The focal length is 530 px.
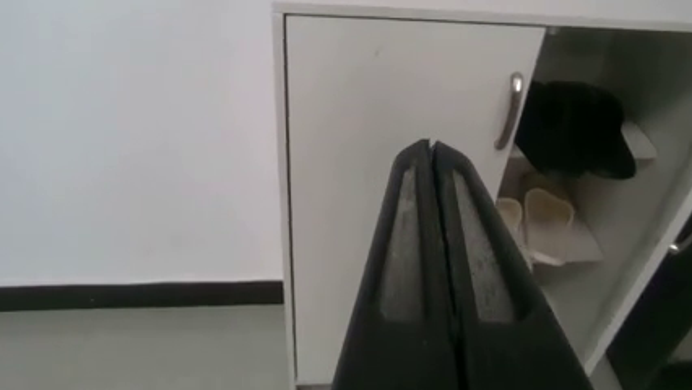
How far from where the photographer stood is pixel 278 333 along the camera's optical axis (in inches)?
32.18

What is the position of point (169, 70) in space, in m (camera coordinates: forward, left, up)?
(0.597, 0.192, 0.137)

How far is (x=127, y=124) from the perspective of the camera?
0.638m

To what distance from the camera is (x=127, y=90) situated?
2.003ft

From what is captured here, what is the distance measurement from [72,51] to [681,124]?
61.8cm

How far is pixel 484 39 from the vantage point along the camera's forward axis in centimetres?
36.1

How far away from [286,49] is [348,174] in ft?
0.381

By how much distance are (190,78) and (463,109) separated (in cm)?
33.9

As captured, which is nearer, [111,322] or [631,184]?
[631,184]

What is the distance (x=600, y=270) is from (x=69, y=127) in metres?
0.649

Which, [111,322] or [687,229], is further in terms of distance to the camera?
[111,322]

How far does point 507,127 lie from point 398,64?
0.343ft

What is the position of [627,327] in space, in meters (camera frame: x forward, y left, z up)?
(0.760, -0.415, -0.195)

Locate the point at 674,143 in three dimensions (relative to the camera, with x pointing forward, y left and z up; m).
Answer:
(0.489, -0.317, 0.049)

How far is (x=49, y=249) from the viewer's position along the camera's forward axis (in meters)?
0.759

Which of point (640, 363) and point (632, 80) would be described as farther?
point (640, 363)

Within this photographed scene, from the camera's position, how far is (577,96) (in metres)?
0.542

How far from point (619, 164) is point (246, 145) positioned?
1.380ft

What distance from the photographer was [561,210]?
2.145 feet

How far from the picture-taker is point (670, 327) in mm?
668

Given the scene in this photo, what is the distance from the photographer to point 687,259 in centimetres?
63.0
